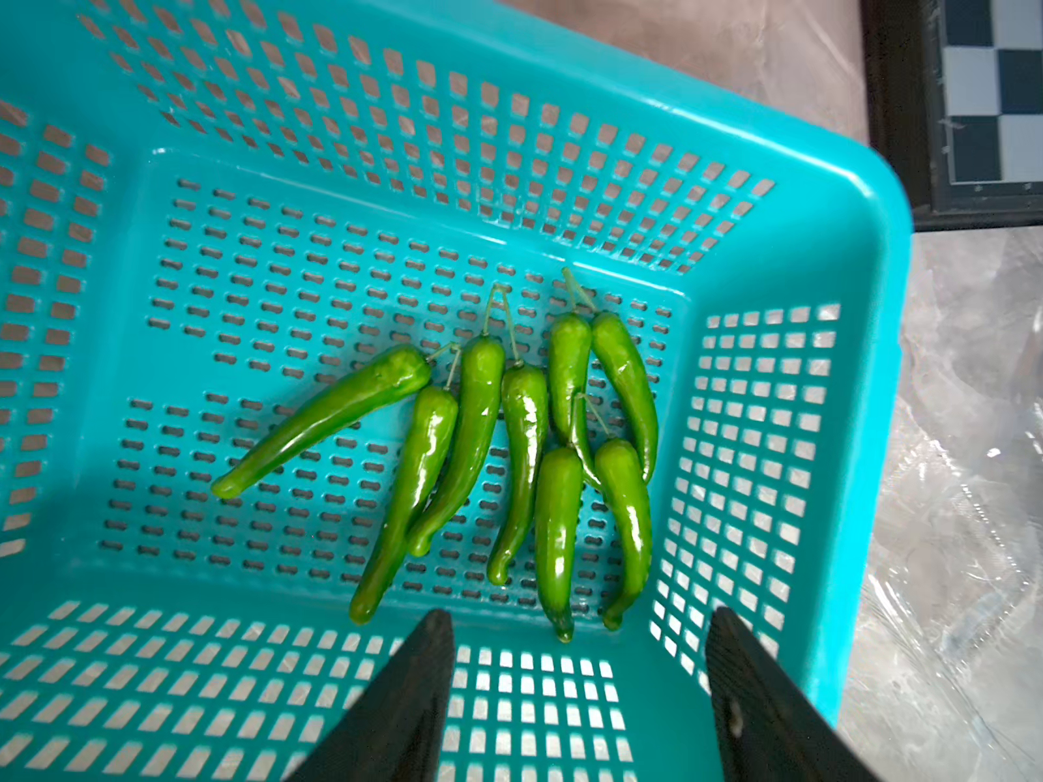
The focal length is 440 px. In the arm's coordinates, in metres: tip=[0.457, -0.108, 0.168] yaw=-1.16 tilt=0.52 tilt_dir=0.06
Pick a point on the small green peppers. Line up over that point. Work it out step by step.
Small green peppers: at (472, 433)
Where the gripper would land: (536, 502)
Offset right in the image ≈ -0.030 m
Offset up in the image ≈ 0.031 m
Image right, in the arm's axes = (cos(yaw), sin(yaw)) = (cos(-1.16), sin(-1.16)) = (0.399, -0.917)
Image up, in the arm's axes = (-sin(yaw), cos(yaw)) = (0.917, 0.399)
Move = offset right × image right + offset up × image up = -0.030 × (0.399, -0.917) + 0.031 × (0.917, 0.399) = (0.016, 0.040) m
Goal = tip + move = (0.457, -0.108) + (0.016, 0.040) = (0.473, -0.068) m
Length of the move = √(0.016² + 0.040²) = 0.043 m
Lined up before the move (within 0.02 m)? 0.043 ≥ 0.02, so no
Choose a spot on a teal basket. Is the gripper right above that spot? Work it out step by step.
Teal basket: at (879, 339)
Where the gripper would land: (536, 502)
Offset right in the image ≈ 0.116 m
Offset up in the image ≈ 0.067 m
Image right, in the arm's axes = (cos(yaw), sin(yaw)) = (cos(-1.16), sin(-1.16)) = (0.399, -0.917)
Image up, in the arm's axes = (-sin(yaw), cos(yaw)) = (0.917, 0.399)
Move = offset right × image right + offset up × image up = 0.116 × (0.399, -0.917) + 0.067 × (0.917, 0.399) = (0.108, -0.080) m
Goal = tip + move = (0.457, -0.108) + (0.108, -0.080) = (0.565, -0.188) m
Length of the move = √(0.108² + (-0.080)²) = 0.134 m
Lined up (within 0.02 m)? 0.134 ≥ 0.02, so no
